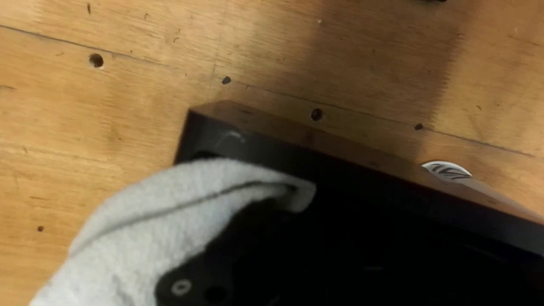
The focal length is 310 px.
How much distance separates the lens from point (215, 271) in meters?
0.091

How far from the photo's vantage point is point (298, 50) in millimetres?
220

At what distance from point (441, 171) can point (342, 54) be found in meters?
0.110

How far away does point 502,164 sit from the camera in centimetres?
24.3

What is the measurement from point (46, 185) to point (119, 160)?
0.058 meters

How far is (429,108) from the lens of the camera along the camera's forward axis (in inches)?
9.15

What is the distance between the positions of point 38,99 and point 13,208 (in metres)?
0.085

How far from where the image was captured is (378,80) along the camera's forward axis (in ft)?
0.745

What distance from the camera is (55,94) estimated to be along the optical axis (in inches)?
8.62

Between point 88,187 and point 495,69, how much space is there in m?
0.313

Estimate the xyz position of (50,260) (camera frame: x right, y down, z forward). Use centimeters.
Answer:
(-17.2, 8.2, 24.1)

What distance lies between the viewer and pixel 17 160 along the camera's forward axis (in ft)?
0.742

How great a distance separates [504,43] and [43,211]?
0.362m

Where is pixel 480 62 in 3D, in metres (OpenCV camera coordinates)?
(0.151, -0.068, 0.228)

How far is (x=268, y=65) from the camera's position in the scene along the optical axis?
0.222 meters

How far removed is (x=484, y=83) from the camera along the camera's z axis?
0.231m

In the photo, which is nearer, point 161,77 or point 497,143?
point 161,77

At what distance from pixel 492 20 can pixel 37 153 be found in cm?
34.1

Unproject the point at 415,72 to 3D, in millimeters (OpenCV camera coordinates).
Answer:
(104, -60, 227)

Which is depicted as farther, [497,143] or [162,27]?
[497,143]
